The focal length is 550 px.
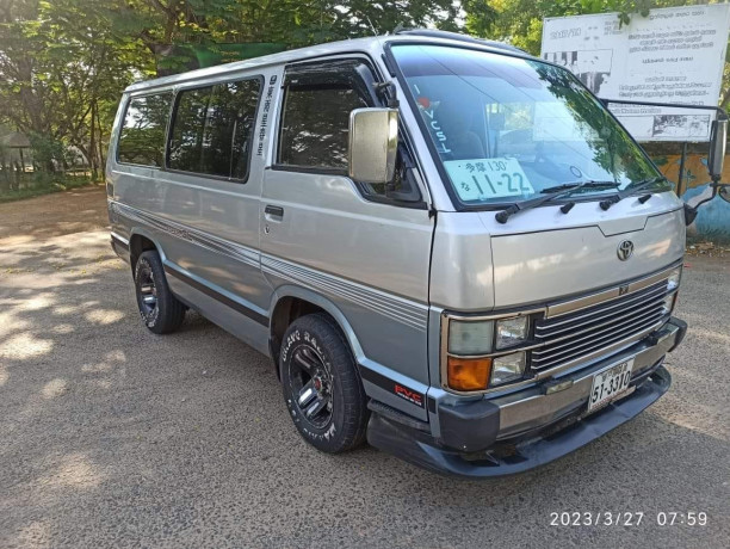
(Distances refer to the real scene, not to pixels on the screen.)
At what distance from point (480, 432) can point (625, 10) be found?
838 centimetres

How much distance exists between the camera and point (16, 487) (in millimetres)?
2943

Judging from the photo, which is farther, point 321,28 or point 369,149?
point 321,28

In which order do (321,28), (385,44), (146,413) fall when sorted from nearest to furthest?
1. (385,44)
2. (146,413)
3. (321,28)

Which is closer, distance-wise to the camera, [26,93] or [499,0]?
[499,0]

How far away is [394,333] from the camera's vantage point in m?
2.54

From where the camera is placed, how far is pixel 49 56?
10492 mm

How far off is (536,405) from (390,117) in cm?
138

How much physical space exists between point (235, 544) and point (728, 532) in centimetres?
225

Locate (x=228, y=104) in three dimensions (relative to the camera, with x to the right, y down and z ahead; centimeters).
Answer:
(-94, -117, 379)

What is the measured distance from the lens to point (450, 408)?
2.31 meters

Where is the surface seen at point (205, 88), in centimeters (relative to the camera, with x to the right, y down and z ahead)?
(-119, -138, 411)

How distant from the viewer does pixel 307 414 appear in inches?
128

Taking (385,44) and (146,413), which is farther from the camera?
(146,413)

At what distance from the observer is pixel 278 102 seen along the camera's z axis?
3.27 m

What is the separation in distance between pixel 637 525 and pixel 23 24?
44.5 ft

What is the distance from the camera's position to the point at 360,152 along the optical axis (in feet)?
7.70

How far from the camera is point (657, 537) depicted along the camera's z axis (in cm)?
251

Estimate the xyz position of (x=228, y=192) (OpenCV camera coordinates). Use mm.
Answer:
(-903, -540, 3652)

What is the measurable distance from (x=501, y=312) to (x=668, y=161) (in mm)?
8359

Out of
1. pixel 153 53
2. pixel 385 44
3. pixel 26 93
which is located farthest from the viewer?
pixel 26 93

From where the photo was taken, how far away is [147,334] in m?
5.27

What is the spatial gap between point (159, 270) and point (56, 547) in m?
2.81
